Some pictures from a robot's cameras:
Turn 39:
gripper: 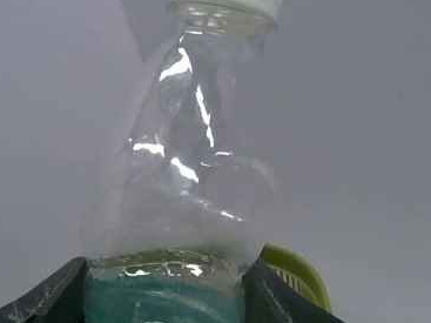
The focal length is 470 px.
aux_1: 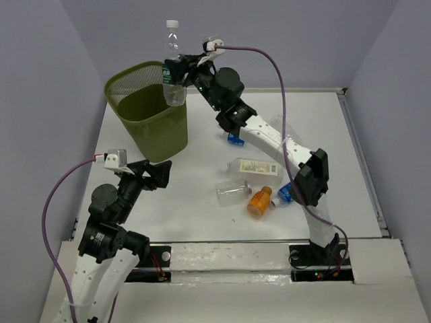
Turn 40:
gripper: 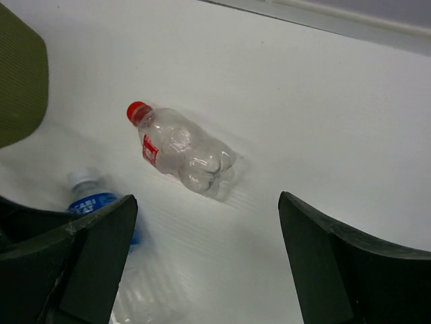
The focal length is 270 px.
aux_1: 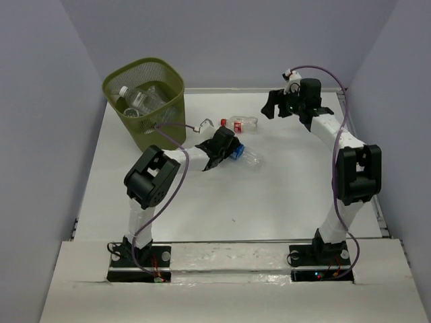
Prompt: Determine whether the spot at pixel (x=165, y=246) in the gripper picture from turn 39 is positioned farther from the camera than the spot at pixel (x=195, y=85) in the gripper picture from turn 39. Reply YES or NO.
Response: NO

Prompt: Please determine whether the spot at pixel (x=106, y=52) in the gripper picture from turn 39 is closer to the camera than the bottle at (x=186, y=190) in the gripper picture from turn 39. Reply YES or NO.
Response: NO

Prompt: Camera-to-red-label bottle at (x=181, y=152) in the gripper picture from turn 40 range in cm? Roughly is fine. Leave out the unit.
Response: 27

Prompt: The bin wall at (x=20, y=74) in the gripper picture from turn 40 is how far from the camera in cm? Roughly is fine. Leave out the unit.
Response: 36

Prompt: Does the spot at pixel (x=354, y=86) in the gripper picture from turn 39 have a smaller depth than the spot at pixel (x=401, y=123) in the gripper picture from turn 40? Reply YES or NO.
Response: NO

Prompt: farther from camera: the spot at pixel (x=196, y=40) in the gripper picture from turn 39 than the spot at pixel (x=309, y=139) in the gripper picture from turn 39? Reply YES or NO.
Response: NO

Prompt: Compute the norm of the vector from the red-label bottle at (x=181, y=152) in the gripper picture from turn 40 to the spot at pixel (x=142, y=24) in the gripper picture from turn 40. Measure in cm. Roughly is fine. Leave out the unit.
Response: 24

